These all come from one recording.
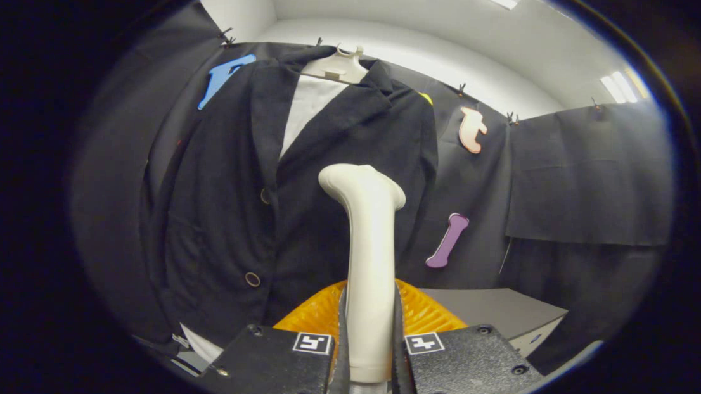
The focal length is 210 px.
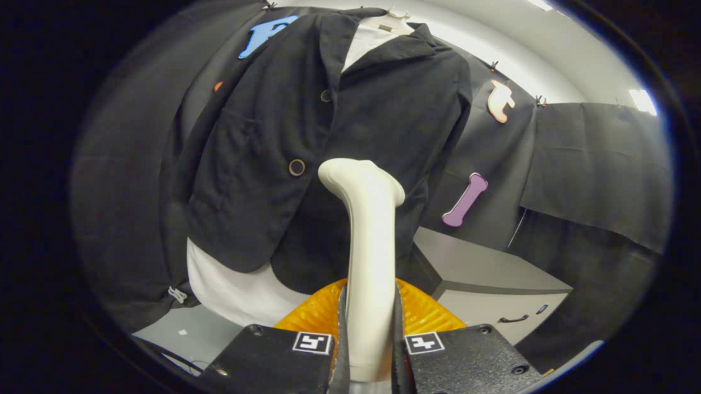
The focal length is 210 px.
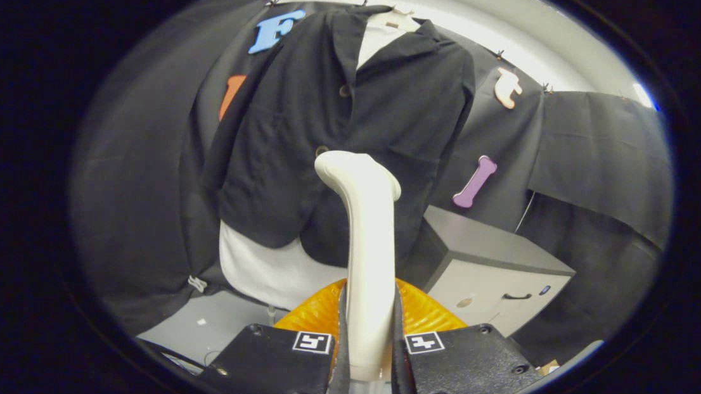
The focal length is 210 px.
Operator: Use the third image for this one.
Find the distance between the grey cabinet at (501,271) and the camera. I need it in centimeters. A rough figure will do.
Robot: 27 centimeters.
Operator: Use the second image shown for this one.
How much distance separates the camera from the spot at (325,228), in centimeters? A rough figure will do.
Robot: 27 centimeters.
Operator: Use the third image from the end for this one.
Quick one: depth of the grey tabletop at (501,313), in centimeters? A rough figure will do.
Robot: 33 centimeters.
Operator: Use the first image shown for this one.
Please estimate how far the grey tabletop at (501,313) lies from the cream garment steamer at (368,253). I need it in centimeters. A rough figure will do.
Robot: 50 centimeters.
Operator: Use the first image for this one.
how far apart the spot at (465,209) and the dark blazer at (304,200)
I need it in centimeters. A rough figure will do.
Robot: 80 centimeters.
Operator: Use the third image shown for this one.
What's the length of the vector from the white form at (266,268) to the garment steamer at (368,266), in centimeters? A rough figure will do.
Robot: 30 centimeters.
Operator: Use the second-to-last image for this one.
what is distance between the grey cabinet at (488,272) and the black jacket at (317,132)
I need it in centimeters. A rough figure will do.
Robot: 38 centimeters.
